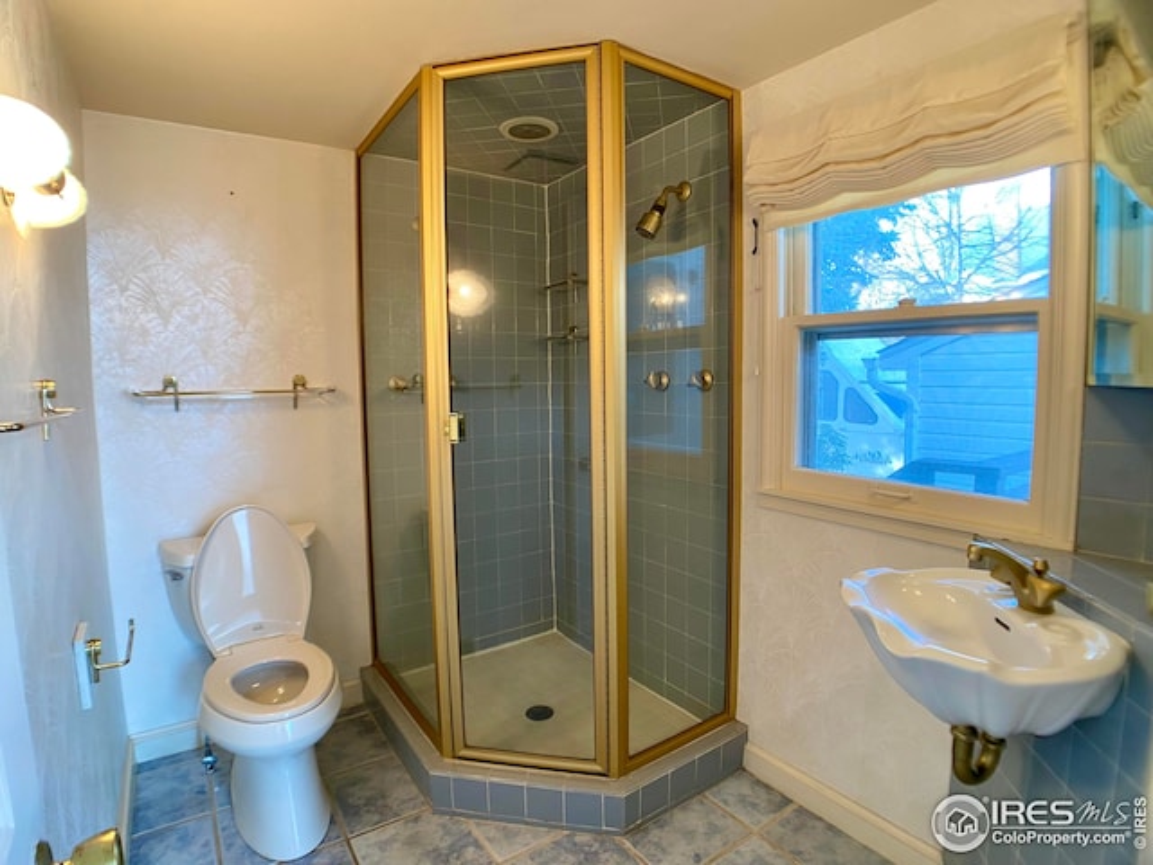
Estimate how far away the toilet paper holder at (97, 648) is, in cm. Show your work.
Edge pixels: (85, 654), (135, 630)
True size ≈ 13.2 cm
Size in pixels = √((135 − 85)² + (654 − 630)²) = 55 px
Focal length ≈ 610 px
Depth = focal length × true size ÷ size in pixels = 610 × 13.2 ÷ 55 = 146.4 cm
